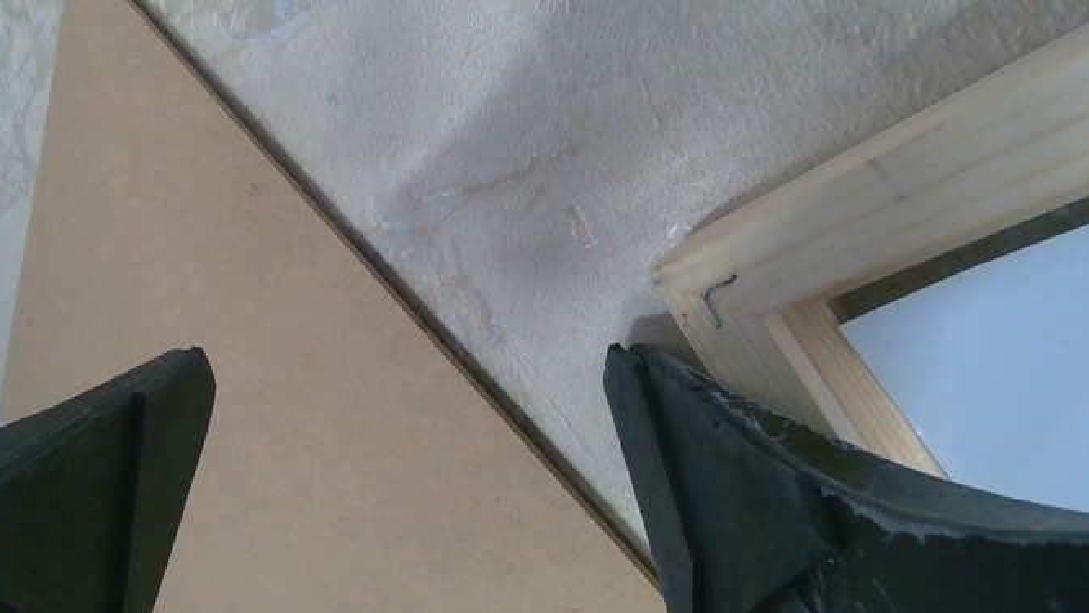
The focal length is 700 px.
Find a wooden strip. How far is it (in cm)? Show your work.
Location: (1016, 146)
Opposite edges: (888, 130), (950, 249)
Size in the image = sqrt((950 - 888)**2 + (249 - 130)**2) = 134 px
Actual size ~ 1.8 cm
Distance from the camera = focal length * actual size / size in the image = 700 * 1.8 / 134 = 9.4 cm
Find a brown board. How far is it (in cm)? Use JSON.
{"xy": [381, 512], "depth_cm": 22.1}
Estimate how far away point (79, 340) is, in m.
0.316
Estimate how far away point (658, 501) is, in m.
0.131
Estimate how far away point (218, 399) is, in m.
0.259
